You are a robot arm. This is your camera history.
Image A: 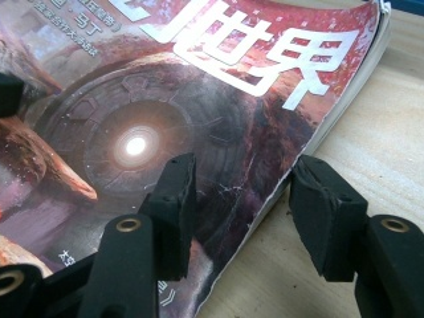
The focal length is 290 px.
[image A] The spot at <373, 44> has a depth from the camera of 3.9 inches.
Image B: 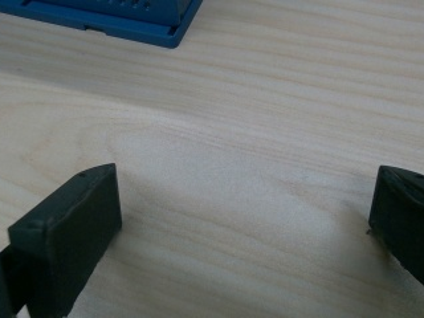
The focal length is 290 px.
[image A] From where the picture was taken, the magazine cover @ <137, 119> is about 4.9 inches away.
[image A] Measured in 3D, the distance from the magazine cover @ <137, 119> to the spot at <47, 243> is 2.3 inches.
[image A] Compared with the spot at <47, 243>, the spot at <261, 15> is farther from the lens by 1.5 inches.
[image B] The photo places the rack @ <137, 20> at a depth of 5.7 inches.
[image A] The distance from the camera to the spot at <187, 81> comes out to 4.9 inches.
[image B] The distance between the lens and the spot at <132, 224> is 4.0 inches.
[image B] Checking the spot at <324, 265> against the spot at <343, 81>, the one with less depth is the spot at <324, 265>.
